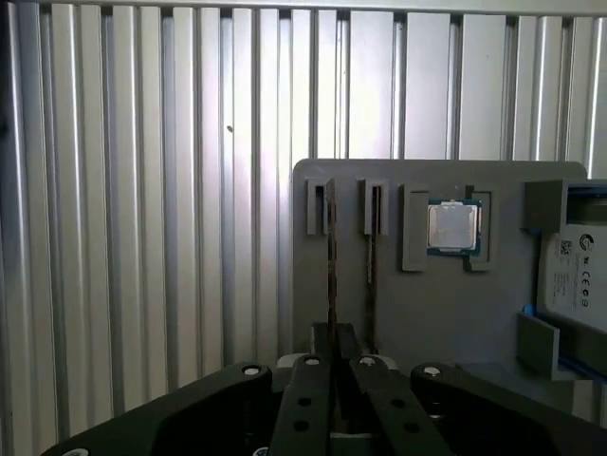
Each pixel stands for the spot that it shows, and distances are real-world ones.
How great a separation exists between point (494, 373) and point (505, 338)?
27mm

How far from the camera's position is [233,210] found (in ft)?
0.853

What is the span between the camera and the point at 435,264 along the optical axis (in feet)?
0.846

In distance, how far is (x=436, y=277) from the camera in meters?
0.259

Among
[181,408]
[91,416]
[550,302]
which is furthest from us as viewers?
[91,416]

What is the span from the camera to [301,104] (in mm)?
256

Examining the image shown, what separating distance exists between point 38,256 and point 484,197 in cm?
30.7

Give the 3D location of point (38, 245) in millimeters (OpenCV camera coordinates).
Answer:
(-184, 9, 257)

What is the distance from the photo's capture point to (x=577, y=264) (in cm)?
22.2

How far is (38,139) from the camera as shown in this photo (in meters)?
0.252

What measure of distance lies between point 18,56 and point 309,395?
29.2 centimetres

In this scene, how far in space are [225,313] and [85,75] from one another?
0.187m

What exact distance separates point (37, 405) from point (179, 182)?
190mm

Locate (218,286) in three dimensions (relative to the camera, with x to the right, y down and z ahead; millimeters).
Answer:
(-60, 38, 263)

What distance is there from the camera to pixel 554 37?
0.257 meters

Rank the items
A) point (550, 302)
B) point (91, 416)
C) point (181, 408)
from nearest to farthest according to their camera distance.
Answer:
1. point (181, 408)
2. point (550, 302)
3. point (91, 416)

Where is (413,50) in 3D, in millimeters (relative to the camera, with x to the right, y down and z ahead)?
(75, -124, 255)

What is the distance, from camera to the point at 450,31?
256 millimetres

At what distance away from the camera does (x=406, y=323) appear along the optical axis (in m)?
0.260

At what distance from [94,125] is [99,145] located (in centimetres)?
1.4

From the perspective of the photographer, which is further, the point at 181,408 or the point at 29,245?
the point at 29,245

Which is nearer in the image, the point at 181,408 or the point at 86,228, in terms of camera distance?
the point at 181,408
